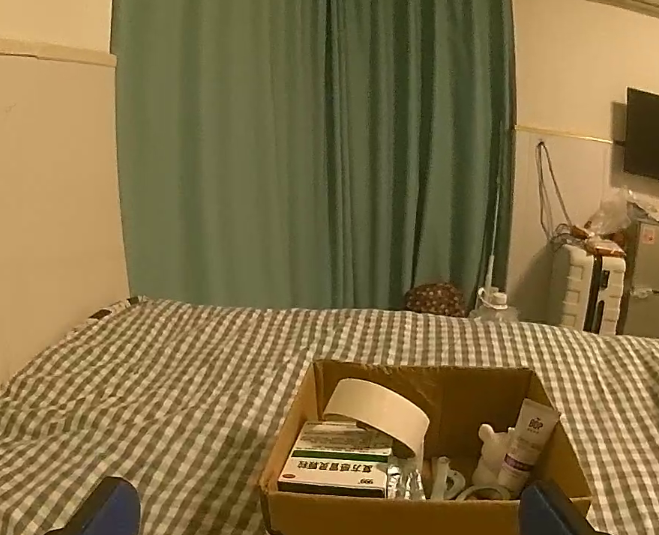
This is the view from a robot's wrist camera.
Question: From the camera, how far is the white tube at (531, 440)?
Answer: 32.4 cm

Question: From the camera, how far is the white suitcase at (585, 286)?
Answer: 170.0 cm

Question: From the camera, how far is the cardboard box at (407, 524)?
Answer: 24.1 cm

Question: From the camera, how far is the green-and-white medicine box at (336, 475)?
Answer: 28.9 cm

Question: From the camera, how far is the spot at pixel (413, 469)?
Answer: 33.4 cm

